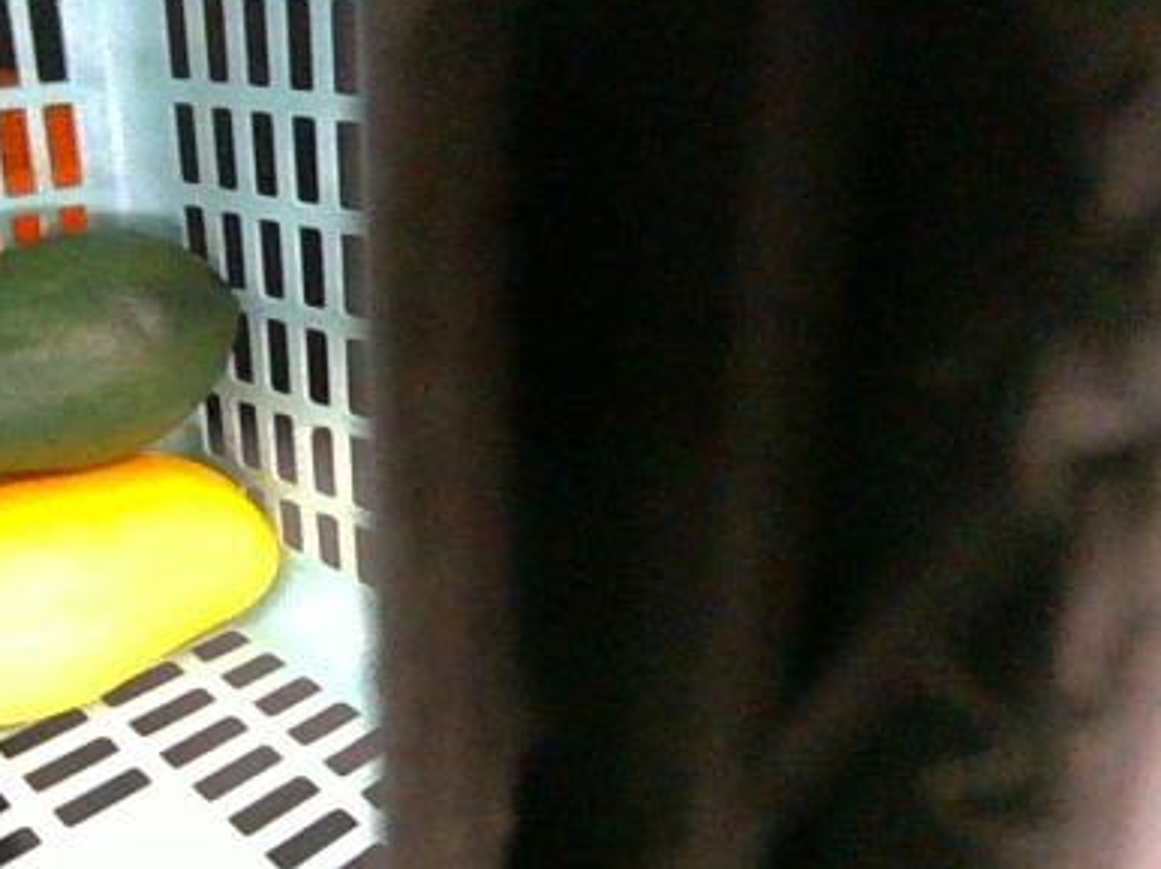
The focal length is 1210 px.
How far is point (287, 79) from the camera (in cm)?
27.0
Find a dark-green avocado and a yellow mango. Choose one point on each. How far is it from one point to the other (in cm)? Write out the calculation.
Dark-green avocado: pixel (49, 353), depth: about 26.9 cm
Yellow mango: pixel (37, 590), depth: about 27.8 cm
Gap across the image: about 5.4 cm
Depth gap = 27.8 - 26.9 = 0.9 cm
Total distance = sqrt(gap across the image^2 + depth gap^2) = sqrt(5.4^2 + 0.9^2) = 5.5 cm
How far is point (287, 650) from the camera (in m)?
0.32
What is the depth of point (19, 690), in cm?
28.0
